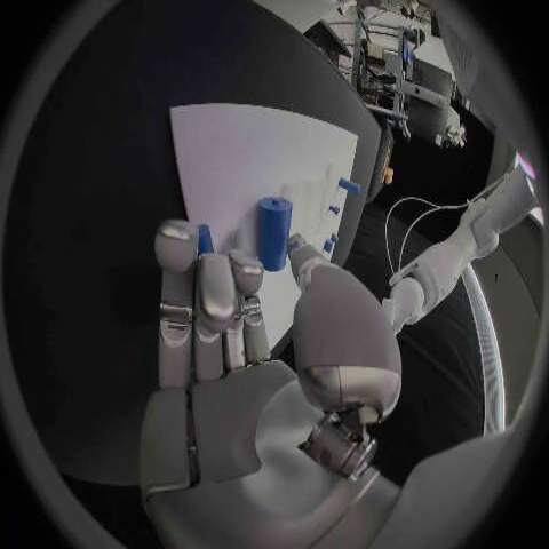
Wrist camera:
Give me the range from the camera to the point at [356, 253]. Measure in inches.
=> 57.2 in from the camera.
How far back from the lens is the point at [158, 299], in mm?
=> I'd say 105 mm.
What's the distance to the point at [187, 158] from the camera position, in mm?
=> Depth: 80 mm.
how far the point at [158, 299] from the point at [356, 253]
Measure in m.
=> My estimate is 1.684 m.
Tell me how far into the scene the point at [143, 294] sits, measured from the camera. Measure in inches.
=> 3.7 in from the camera.
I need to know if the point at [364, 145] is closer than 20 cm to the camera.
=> No.
